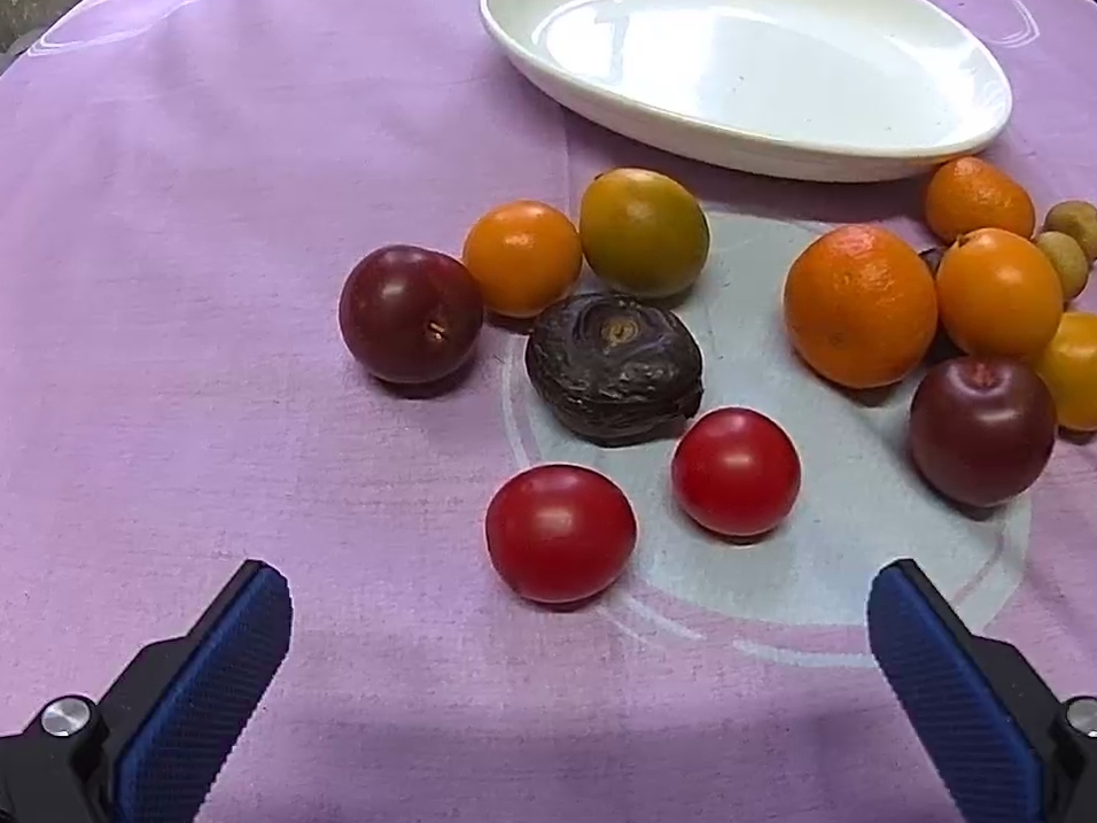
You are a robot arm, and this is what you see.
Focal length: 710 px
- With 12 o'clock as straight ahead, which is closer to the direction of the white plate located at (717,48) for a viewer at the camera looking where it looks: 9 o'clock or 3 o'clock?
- 3 o'clock.
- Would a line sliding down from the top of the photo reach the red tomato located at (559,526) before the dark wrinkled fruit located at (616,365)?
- No.
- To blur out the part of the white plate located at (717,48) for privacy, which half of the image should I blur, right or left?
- Right.
